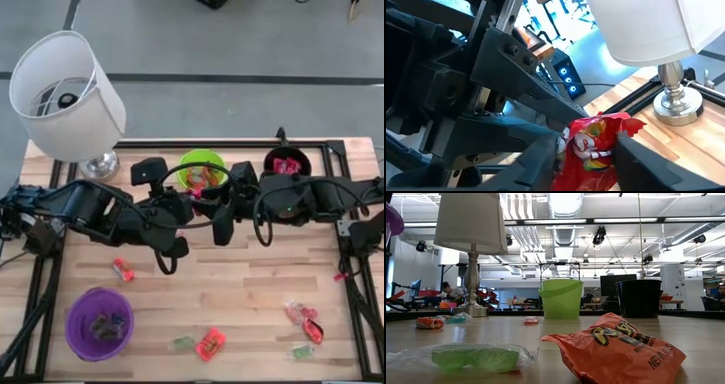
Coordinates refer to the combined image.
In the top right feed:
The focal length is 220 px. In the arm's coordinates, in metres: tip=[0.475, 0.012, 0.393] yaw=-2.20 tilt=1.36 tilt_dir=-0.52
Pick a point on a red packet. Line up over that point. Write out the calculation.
Red packet: pixel (589, 148)
Where the gripper would land: (589, 144)
Gap right in the image ≈ 0.001 m
Gap up in the image ≈ -0.008 m
Image right, in the arm's axes = (cos(yaw), sin(yaw)) = (cos(-2.20), sin(-2.20)) = (-0.589, -0.808)
Image up, in the arm's axes = (-sin(yaw), cos(yaw)) = (0.808, -0.589)
Move = gap right · image right + gap up · image up = 0.001 · (-0.589, -0.808) + (-0.008) · (0.808, -0.589) = (-0.007, 0.004) m
New position = tip + move = (0.475, 0.012) + (-0.007, 0.004) = (0.468, 0.016) m
Length of the move = √((-0.007)² + 0.004²) = 0.008 m
Lined up already (within 0.02 m)? 0.008 < 0.02, so yes
